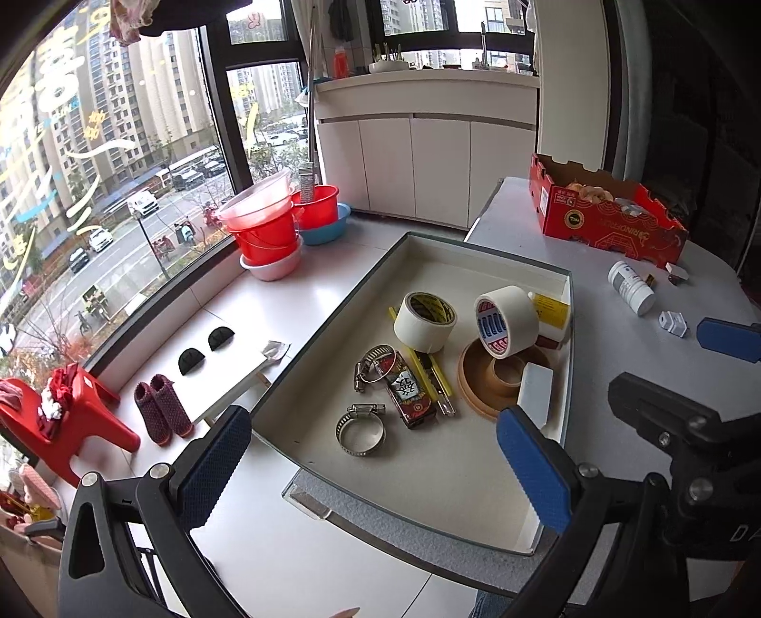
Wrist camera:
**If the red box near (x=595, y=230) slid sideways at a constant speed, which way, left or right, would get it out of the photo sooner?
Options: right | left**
right

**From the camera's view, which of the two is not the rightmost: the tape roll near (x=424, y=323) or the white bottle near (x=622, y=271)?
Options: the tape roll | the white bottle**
the tape roll

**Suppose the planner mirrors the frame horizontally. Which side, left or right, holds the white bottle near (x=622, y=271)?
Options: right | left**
left

